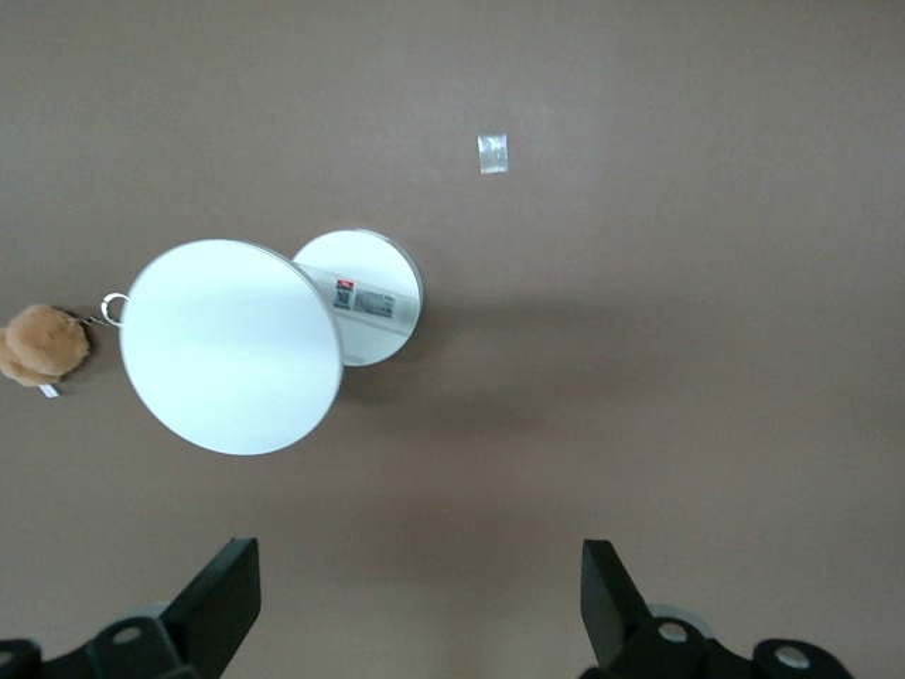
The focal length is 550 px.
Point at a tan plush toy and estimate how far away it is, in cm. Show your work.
Position in the image: (40, 345)
Opposite edges: (16, 315), (63, 377)
Apparent size = sqrt((63 - 16)**2 + (377 - 315)**2) = 78 px
Physical size ~ 6.5 cm
Distance = focal length * physical size / apparent size = 550 * 6.5 / 78 = 45.8 cm
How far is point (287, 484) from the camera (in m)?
0.551
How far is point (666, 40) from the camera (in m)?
0.445
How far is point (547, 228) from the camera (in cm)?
48.4
